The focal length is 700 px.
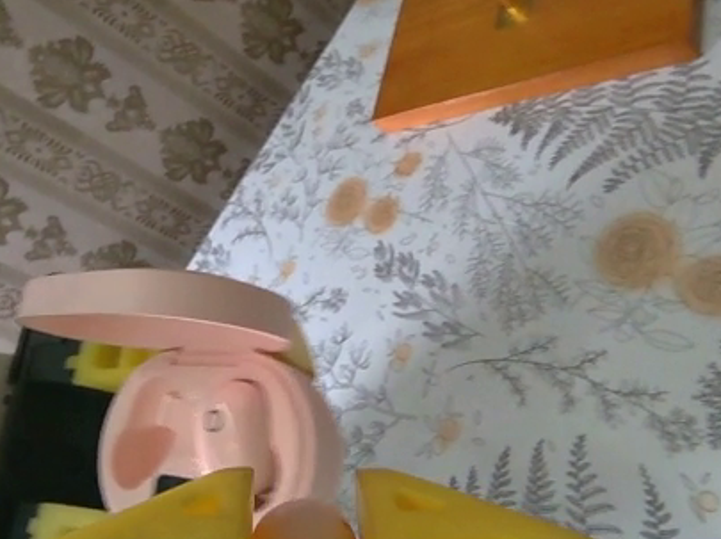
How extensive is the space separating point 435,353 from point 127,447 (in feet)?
0.877

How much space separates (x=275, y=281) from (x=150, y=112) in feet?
0.745

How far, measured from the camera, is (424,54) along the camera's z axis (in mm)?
485

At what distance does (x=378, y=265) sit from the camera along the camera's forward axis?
458 millimetres

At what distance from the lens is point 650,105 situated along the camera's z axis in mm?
373

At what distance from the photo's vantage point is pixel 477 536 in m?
0.074

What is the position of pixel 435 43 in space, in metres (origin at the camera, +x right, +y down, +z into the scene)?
(0.051, -0.157, 0.482)

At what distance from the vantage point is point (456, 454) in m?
0.367

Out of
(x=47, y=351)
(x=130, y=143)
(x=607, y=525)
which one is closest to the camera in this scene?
(x=47, y=351)

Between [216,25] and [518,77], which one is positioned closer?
[518,77]

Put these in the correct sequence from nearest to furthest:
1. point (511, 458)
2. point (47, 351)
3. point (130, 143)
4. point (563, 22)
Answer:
point (47, 351)
point (511, 458)
point (563, 22)
point (130, 143)

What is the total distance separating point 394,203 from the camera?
47.3 centimetres

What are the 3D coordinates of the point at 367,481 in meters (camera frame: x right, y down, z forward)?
(0.001, 0.026, 0.087)

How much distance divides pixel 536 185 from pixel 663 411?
0.472 feet

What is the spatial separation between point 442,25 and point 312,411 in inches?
16.08

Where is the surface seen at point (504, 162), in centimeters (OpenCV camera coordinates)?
(8.5, -6.4, 42.2)

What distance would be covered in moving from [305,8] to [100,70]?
21.0 cm

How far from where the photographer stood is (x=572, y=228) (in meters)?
0.374

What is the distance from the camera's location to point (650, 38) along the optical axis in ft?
1.204

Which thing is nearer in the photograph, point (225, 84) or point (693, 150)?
point (693, 150)

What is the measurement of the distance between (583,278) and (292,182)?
0.271 metres

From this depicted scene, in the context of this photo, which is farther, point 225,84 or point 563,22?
point 225,84

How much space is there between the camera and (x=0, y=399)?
0.629 ft
